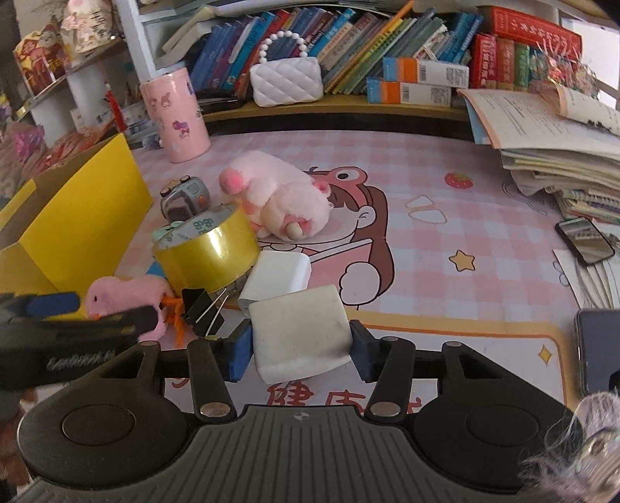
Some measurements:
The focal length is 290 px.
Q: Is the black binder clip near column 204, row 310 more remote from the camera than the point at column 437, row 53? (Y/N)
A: N
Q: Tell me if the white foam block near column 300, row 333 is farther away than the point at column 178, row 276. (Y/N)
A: N
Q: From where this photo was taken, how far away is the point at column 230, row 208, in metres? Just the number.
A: 0.248
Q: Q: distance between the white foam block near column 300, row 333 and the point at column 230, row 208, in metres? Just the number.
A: 0.155
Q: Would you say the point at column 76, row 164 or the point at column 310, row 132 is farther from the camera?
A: point at column 310, row 132
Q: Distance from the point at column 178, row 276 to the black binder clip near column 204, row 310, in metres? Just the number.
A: 0.032
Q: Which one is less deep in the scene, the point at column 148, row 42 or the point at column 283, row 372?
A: point at column 283, row 372
